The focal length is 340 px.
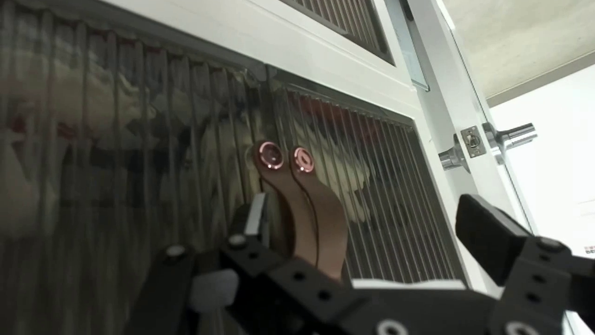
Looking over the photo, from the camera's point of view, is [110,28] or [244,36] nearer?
[110,28]

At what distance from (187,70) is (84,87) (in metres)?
0.049

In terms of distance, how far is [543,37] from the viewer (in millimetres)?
2294

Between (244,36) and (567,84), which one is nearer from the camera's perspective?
(244,36)

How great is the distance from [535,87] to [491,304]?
3714 mm

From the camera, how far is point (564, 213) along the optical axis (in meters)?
2.690

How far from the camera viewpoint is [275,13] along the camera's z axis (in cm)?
23.1

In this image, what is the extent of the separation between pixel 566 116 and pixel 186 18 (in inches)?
136.21

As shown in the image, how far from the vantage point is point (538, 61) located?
8.588 ft

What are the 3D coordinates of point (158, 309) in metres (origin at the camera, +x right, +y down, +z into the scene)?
(-0.035, 0.035, 0.085)

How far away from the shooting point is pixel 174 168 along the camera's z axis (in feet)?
0.492

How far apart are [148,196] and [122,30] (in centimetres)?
7.8

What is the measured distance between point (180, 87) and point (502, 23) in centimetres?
242.7

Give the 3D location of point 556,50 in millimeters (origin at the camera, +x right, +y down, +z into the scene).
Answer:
(1890, -853, 2496)

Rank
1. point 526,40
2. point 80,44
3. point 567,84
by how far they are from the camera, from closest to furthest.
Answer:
point 80,44 → point 526,40 → point 567,84

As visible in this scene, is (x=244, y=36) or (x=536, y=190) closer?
(x=244, y=36)

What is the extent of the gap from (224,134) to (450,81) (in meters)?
0.632

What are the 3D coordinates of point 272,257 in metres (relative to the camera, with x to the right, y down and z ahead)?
(-0.008, 0.028, 0.106)

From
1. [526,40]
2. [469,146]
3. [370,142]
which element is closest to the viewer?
[370,142]

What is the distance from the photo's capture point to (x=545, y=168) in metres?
2.846

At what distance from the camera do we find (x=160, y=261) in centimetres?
10.3

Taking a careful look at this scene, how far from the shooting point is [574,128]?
2708mm

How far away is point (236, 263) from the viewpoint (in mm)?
105
